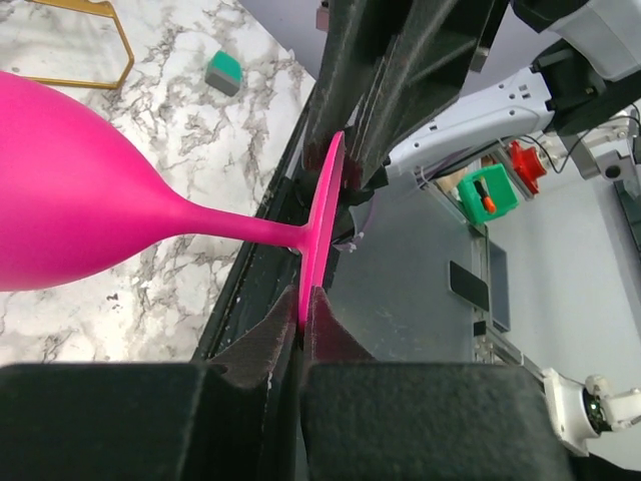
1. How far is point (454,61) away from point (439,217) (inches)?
Around 29.0 in, point to point.
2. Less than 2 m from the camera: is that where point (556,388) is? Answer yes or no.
Yes
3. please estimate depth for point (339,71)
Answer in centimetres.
The depth is 12.1 cm.
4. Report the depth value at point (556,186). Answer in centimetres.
The camera is 276.1 cm from point (556,186).
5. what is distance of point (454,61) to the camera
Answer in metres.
Estimated at 0.154 m.
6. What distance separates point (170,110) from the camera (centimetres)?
Its depth is about 46.9 cm.
